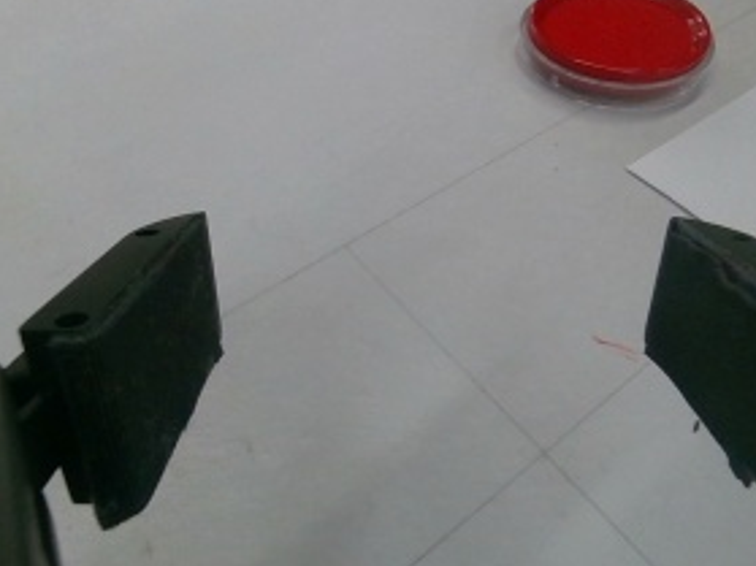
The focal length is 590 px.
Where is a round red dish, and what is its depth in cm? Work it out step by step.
Position in the image: (616, 33)
Edge pixels: (527, 37), (711, 37)
Size in the image = 711 - 527 = 184 px
Real size ~ 7.7 cm
Depth = focal length * real size / size in the image = 590 * 7.7 / 184 = 24.7 cm
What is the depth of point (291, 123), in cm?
23.5
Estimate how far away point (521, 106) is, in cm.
24.0
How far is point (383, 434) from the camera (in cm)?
15.9
